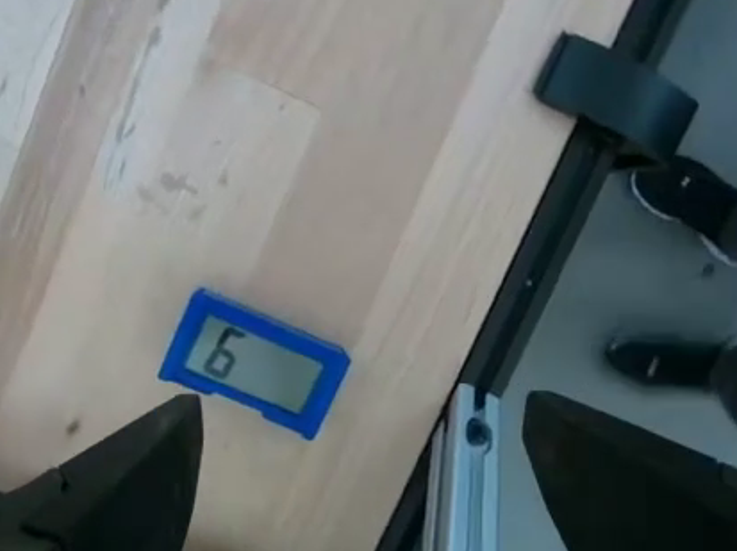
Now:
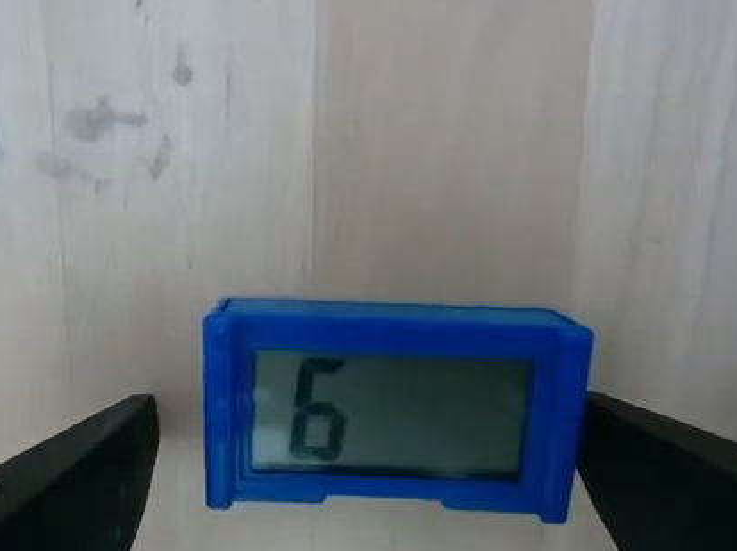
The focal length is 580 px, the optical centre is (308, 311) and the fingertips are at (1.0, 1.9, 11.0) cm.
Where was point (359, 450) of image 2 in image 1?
[235, 378]
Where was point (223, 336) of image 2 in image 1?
[198, 305]
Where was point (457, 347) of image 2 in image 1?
[295, 347]
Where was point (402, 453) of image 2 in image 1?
[253, 387]
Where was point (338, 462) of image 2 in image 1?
[223, 380]
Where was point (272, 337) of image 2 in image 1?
[217, 312]
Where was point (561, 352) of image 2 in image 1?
[336, 364]
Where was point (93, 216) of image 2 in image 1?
[154, 223]
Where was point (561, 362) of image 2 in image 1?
[335, 370]
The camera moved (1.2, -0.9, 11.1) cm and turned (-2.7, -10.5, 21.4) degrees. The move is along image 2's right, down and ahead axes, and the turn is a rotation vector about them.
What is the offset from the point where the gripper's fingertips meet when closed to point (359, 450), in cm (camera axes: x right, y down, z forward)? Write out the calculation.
Match in image 1: (235, 378)
Lens distortion: small
Without the rotation = (235, 378) rotated by (2.7, 10.5, -21.4) degrees = (364, 353)
Parallax in y = 353 - 450 = -97 px
Pixels from centre = 353 - 311 = 42 px
Depth = (focal length · move down - pixels from centre · move ahead) / parallax = (580 · (-0.9) - 42 · 11.1) / (-97) = (-522 - 466.2) / (-97) = -988.2 / (-97) = 10.2 cm
Right of the camera = (x - centre x) · depth / focal length = (359 - 308) · 10.2 / 580 = 0.9 cm
Down from the camera = (y - centre y) · depth / focal length = (450 - 311) · 10.2 / 580 = 2.4 cm
Offset = (right, down, depth) - fingertips = (0.9, 2.4, 10.2) - (1.0, 1.9, 11.0) = (-0.1, 0.5, -0.8) cm
Would closing now pinch that exact spot? yes
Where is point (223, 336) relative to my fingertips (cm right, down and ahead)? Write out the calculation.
Match in image 1: (198, 305)
Lens distortion: small
Without the rotation = (198, 305) rotated by (2.7, 10.5, -21.4) degrees = (303, 299)
Parallax in x = 303 - 223 = 80 px
Pixels from centre = 303 - 308 = -5 px
Depth = (focal length · move right - pixels from centre · move ahead) / parallax = (580 · 1.2 - (-5) · 11.1) / 80 = (696 - (-55.5)) / 80 = 751.5 / 80 = 9.4 cm
Right of the camera = (x - centre x) · depth / focal length = (223 - 308) · 9.4 / 580 = -1.4 cm
Down from the camera = (y - centre y) · depth / focal length = (336 - 311) · 9.4 / 580 = 0.4 cm
Offset = (right, down, depth) - fingertips = (-1.4, 0.4, 9.4) - (1.0, 1.9, 11.0) = (-2.4, -1.5, -1.6) cm
Would closing now pinch that exact spot? no
